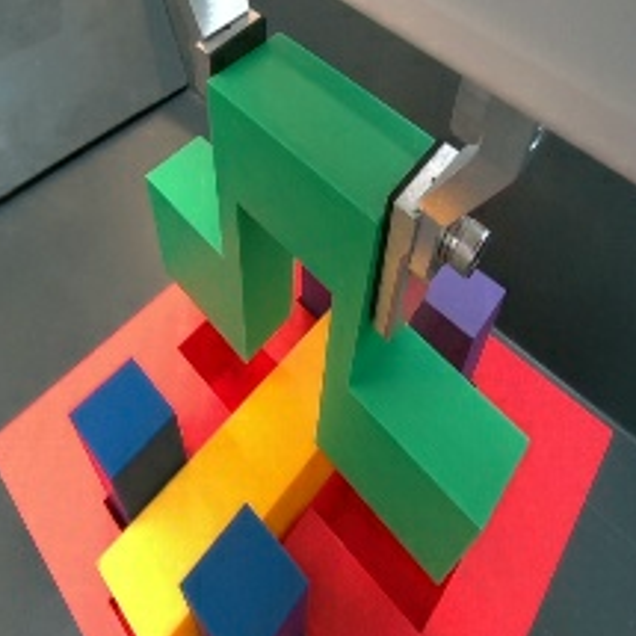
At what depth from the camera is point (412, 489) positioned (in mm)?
148

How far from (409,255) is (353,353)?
0.113 feet

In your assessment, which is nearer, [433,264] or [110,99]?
[433,264]

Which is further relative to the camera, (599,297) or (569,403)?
(599,297)

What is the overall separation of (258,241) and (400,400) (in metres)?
0.07

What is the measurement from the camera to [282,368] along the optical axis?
0.725 feet

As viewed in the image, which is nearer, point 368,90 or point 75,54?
point 368,90

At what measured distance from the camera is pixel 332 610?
0.19 m

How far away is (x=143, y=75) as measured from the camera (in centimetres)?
46.3

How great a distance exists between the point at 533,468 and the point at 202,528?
6.35 inches

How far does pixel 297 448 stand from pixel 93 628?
101 mm

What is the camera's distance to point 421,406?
150 millimetres

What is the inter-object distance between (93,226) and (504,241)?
1.059 ft

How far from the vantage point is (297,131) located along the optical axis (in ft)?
0.40

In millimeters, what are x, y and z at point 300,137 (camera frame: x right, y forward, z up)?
(-5, 121, 35)

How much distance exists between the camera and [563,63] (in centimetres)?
6.5

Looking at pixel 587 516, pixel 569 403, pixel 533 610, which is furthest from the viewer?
pixel 587 516

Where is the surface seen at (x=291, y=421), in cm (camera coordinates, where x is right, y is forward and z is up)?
(-1.2, 20.7, -3.5)

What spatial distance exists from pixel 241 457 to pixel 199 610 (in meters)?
0.06

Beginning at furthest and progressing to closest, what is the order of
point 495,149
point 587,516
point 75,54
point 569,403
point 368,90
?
point 75,54
point 368,90
point 587,516
point 569,403
point 495,149

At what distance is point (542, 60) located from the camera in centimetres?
6.7

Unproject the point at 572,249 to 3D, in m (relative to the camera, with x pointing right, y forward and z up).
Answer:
(0.155, 0.292, 0.031)

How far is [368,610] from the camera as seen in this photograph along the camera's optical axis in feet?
0.64
